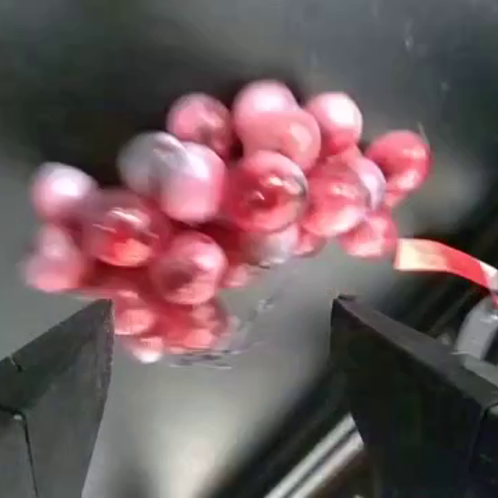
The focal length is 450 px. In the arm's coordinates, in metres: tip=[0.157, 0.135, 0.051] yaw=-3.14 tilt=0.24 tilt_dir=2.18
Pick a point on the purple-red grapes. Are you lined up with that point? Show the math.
Purple-red grapes: pixel (220, 208)
Where the gripper would land: (220, 284)
Error right in the image ≈ 0.000 m
Error up in the image ≈ 0.020 m
Image right, in the arm's axes = (cos(yaw), sin(yaw)) = (cos(-3.14), sin(-3.14)) = (-1.000, -0.002)
Image up, in the arm's axes = (-sin(yaw), cos(yaw)) = (0.002, -1.000)
Move = error right · image right + error up · image up = 0.000 · (-1.000, -0.002) + 0.020 · (0.002, -1.000) = (0.000, -0.020) m
Goal = tip + move = (0.157, 0.135) + (0.000, -0.020) = (0.157, 0.115) m
Distance to move = √(0.000² + (-0.020)²) = 0.02000 m
Lined up (within 0.02 m)? 0.02000 ≥ 0.02, so no
